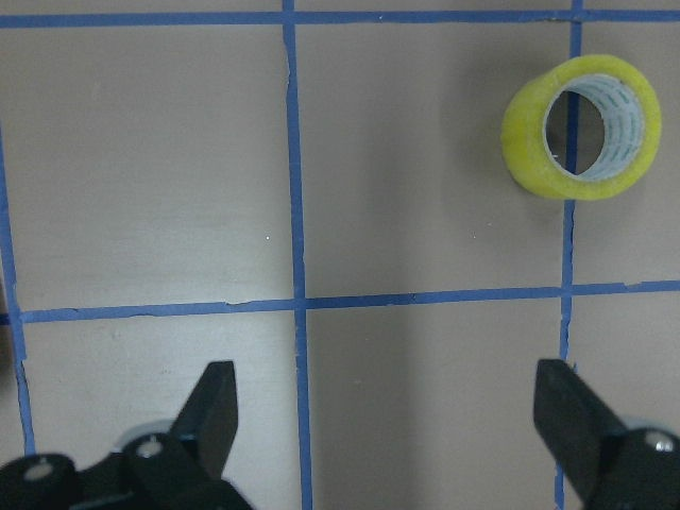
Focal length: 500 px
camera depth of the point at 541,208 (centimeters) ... 44
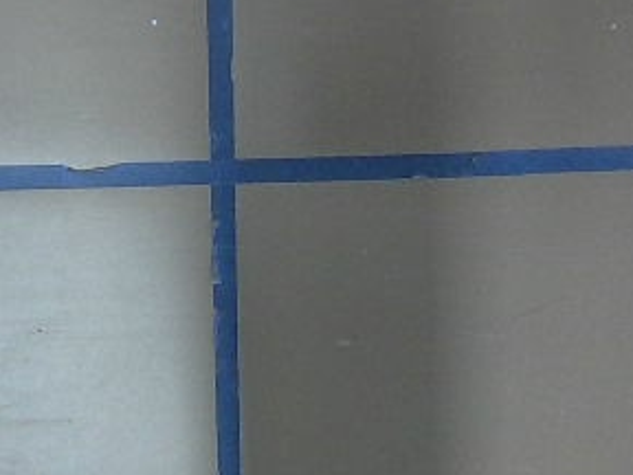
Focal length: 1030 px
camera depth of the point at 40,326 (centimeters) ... 42
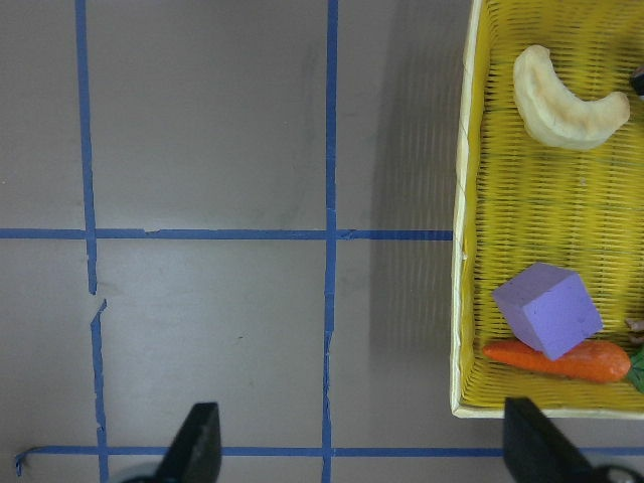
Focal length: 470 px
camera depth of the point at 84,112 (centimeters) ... 46
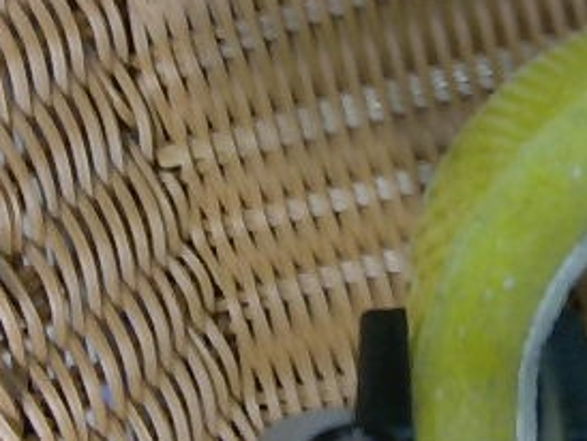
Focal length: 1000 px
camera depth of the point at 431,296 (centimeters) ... 14
